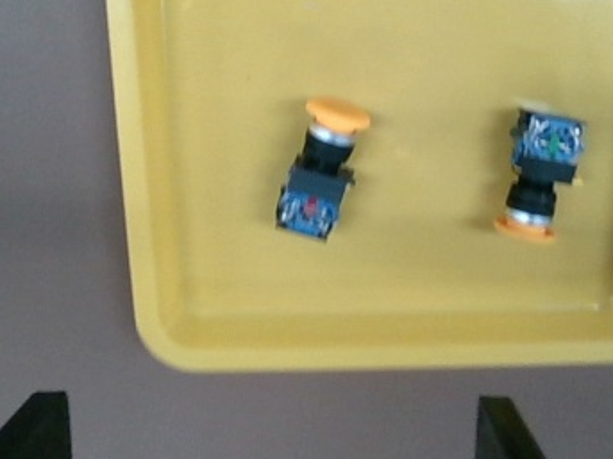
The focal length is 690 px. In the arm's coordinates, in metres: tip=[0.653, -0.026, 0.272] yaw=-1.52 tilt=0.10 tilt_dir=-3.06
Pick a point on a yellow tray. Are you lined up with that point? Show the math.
Yellow tray: at (213, 49)
Going straight down, the gripper lands at: (301, 171)
Offset right in the image: about -0.052 m
Offset up in the image: about 0.070 m
Image right, in the arm's axes = (cos(yaw), sin(yaw)) = (cos(-1.52), sin(-1.52)) = (0.051, -0.999)
Image up, in the arm's axes = (-sin(yaw), cos(yaw)) = (0.999, 0.051)
Move = offset right * image right + offset up * image up = -0.052 * (0.051, -0.999) + 0.070 * (0.999, 0.051) = (0.067, 0.056) m
Goal = tip + move = (0.653, -0.026) + (0.067, 0.056) = (0.720, 0.030) m
Length of the move = sqrt(0.067^2 + 0.056^2) = 0.087 m
Lined up (within 0.02 m)? 0.087 >= 0.02, so no
